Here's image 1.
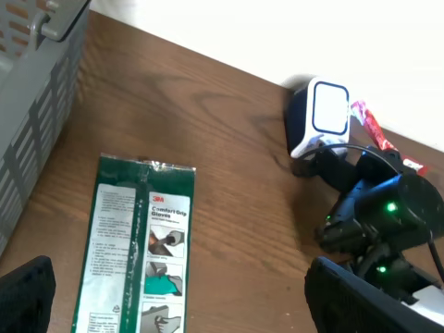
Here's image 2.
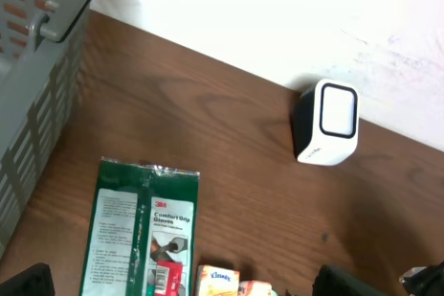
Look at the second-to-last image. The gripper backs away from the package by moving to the right.
